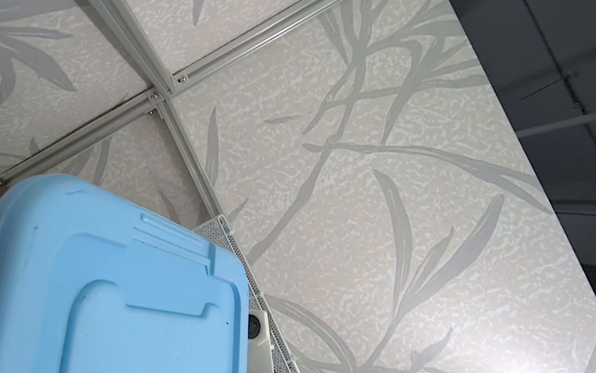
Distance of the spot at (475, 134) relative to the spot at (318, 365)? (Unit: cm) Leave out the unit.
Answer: 52.3
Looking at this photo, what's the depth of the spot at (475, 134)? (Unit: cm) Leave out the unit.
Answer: 86.5
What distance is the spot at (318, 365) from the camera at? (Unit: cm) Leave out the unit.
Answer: 81.4
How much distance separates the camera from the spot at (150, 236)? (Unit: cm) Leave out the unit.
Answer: 21.3
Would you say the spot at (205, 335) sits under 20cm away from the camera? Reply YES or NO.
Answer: NO
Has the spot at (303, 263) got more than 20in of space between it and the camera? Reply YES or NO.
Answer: YES
